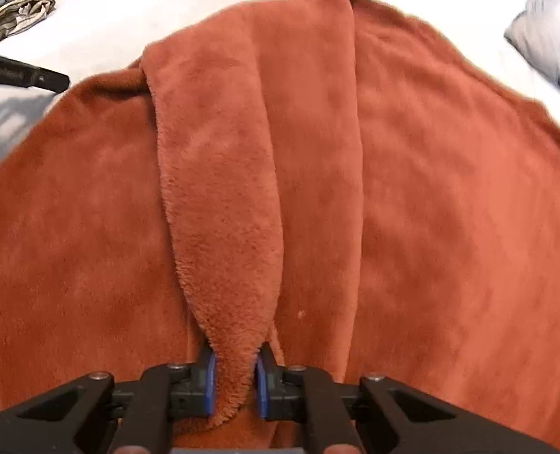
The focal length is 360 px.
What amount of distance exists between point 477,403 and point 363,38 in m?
0.313

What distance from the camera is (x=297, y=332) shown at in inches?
6.63

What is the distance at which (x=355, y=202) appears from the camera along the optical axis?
205mm

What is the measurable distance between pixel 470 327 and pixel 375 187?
0.332ft

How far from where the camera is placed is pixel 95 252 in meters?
0.179

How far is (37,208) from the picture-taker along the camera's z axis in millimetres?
190

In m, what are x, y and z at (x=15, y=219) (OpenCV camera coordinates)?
(-0.168, -0.010, 0.184)

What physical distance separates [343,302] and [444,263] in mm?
69

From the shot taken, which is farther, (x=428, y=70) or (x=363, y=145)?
(x=428, y=70)

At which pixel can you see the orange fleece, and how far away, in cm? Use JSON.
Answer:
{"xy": [388, 183], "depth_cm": 22.1}

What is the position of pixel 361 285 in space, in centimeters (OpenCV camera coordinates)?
(4.3, 3.0, 18.5)

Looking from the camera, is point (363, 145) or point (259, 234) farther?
point (363, 145)

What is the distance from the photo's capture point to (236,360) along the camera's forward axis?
0.114 m

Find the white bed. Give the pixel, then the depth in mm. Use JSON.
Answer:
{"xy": [91, 20], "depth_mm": 326}

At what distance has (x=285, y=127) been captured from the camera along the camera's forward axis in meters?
0.226

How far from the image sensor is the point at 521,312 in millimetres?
183

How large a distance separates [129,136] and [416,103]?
0.722 feet

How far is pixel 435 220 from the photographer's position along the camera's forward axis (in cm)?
21.0

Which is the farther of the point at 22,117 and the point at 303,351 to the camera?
the point at 22,117
